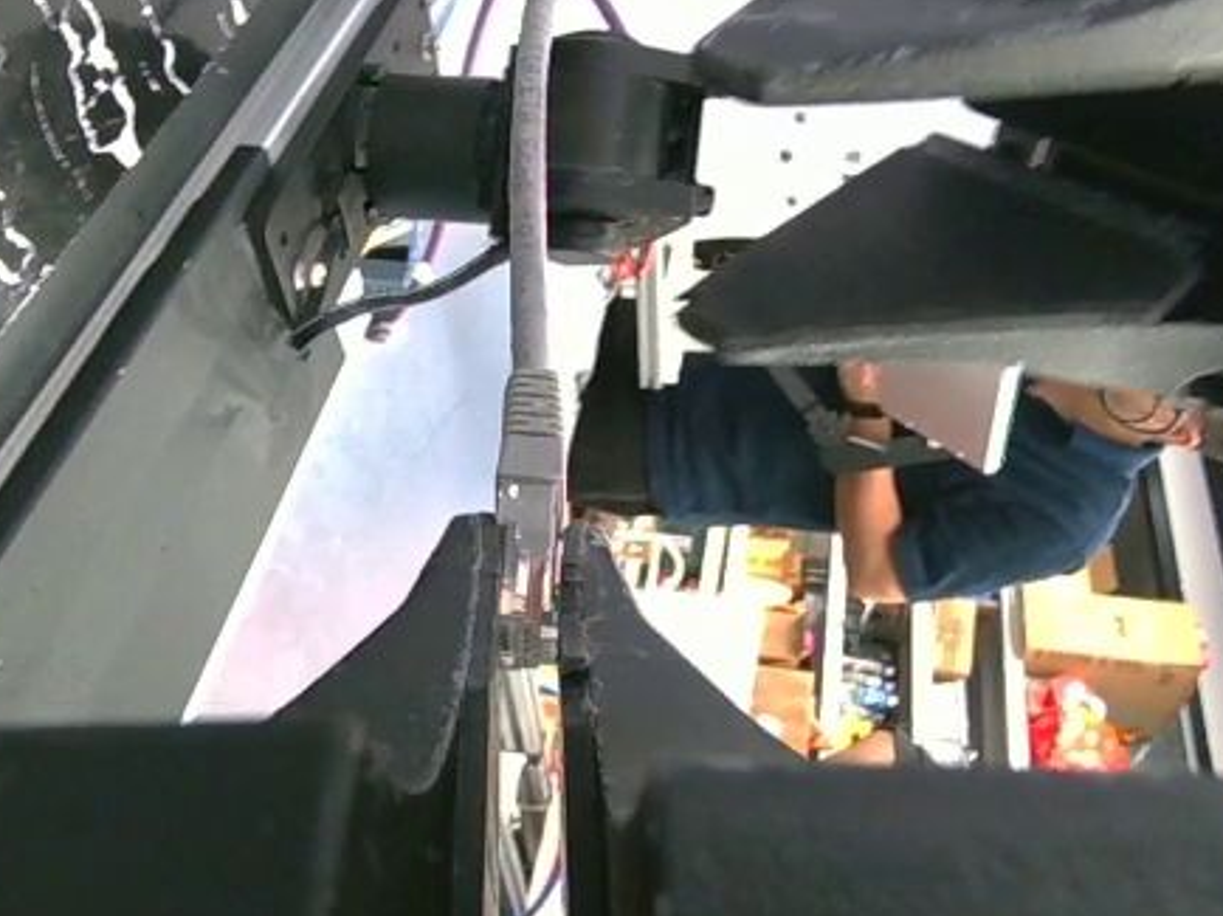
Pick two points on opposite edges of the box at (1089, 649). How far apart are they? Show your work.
Real size ≈ 58.1 cm
Edges: (1024, 631), (1195, 679)
Size in the image = √((1195 − 1024)² + (679 − 631)²) = 178 px
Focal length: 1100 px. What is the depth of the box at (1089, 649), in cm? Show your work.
Distance = focal length × real size / size in the image = 1100 × 58.1 / 178 = 359.0 cm
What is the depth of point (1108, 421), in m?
1.373
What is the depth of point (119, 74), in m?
0.324
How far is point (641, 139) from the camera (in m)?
0.422
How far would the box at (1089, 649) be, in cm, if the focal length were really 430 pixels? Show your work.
Distance = focal length × real size / size in the image = 430 × 58.1 / 178 = 140.4 cm
